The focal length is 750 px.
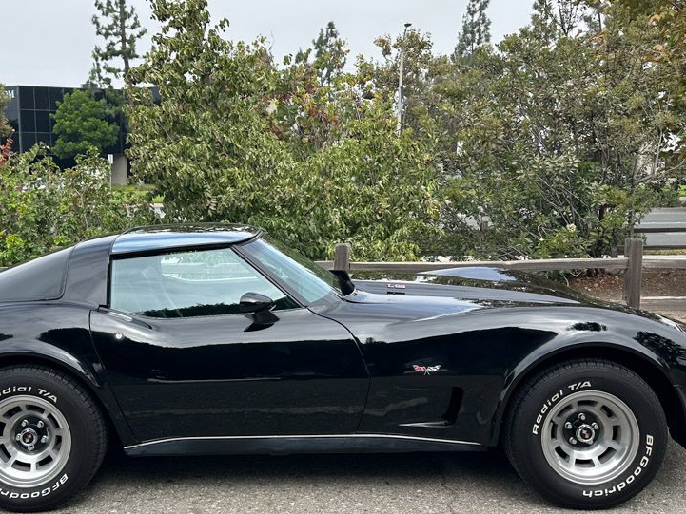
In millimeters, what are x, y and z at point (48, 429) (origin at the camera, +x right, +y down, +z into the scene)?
(-1417, 834, 3537)

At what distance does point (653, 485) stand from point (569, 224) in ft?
22.8

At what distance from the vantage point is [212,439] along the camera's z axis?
3602mm

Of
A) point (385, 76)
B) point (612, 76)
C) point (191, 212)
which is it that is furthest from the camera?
point (385, 76)

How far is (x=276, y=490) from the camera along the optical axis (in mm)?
3778

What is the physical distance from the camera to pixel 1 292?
3711mm

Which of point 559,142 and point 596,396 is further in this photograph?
point 559,142

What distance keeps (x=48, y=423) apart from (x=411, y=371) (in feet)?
5.74

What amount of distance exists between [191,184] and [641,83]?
6.34 meters

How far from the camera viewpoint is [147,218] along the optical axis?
27.8 ft

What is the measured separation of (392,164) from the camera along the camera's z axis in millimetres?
8640

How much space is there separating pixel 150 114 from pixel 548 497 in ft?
19.8

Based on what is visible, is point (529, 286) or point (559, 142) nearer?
point (529, 286)

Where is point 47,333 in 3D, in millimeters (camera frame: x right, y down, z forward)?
(-1420, 371, 3518)

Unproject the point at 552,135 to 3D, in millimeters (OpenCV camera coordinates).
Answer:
(2852, -1681, 10662)

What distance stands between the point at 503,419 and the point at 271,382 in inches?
43.4

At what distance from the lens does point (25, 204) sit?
812cm

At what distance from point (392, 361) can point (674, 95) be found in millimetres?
8090

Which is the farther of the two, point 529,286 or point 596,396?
point 529,286

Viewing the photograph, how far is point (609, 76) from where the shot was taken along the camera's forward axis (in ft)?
34.6

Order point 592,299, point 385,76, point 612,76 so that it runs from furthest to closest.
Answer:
point 385,76, point 612,76, point 592,299

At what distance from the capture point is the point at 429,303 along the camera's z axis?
13.0ft

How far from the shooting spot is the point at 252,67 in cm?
848
